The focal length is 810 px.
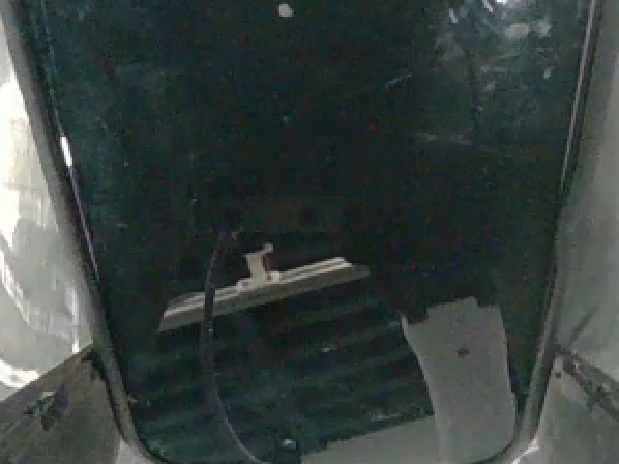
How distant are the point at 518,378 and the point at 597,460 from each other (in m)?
0.04

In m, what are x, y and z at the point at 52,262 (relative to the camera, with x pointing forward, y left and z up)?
(0.141, 0.044, -0.005)

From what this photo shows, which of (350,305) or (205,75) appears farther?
(350,305)

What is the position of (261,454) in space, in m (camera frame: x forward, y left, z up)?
(0.162, 0.009, -0.045)

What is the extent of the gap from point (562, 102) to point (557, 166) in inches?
0.42

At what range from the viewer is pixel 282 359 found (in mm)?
146

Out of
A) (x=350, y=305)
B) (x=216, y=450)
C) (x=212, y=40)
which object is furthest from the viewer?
(x=216, y=450)

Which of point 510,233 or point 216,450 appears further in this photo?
point 216,450

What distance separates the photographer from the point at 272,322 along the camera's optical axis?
14.1 cm

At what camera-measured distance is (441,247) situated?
0.13 metres

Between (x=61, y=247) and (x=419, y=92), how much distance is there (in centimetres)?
6.7

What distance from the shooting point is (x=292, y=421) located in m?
0.16

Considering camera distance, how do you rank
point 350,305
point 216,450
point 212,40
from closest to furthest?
point 212,40
point 350,305
point 216,450

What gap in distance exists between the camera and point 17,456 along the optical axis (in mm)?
98

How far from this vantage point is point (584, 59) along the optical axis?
110 millimetres

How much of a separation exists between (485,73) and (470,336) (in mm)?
50

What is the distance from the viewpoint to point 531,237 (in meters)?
0.13

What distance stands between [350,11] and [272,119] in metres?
0.02

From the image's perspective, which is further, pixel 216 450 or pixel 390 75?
pixel 216 450

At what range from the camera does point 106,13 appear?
4.32 inches

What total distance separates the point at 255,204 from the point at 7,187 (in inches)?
1.60

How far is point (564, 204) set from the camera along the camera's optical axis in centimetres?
12.4

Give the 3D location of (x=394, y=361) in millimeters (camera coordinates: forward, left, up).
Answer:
(145, -15, -23)
